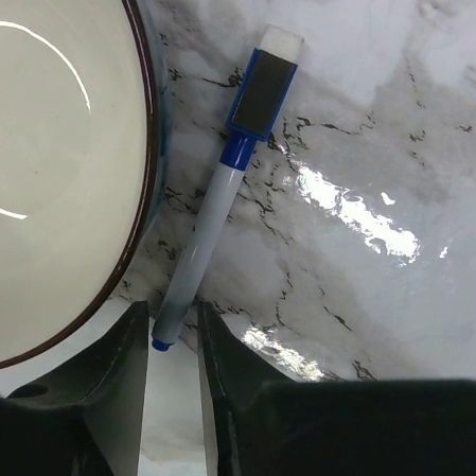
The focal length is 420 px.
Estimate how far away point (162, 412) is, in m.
0.172
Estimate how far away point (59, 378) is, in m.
0.081
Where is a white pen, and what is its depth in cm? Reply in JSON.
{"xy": [272, 66], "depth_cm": 11.4}
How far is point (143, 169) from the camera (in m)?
0.077
